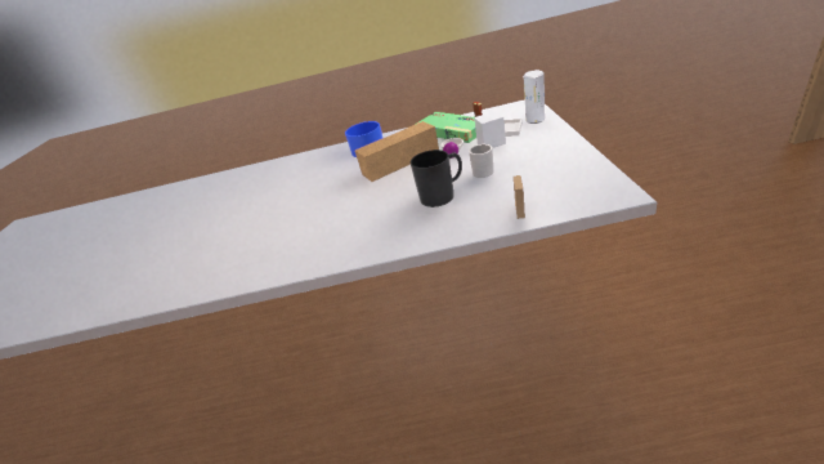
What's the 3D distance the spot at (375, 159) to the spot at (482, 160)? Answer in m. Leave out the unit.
0.278

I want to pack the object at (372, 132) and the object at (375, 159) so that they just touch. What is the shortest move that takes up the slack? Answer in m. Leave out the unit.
0.087

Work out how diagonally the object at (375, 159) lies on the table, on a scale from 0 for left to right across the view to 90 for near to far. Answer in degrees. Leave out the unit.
31

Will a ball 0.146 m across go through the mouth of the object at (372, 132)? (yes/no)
no

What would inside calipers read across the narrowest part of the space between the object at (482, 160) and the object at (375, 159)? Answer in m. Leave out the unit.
0.167

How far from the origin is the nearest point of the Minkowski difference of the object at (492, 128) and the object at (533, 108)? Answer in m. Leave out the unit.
0.110

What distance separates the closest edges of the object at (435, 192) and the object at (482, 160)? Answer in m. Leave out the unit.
0.031

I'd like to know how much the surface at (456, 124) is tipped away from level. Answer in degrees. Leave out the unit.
2

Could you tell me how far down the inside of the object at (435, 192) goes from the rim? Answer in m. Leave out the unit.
0.099

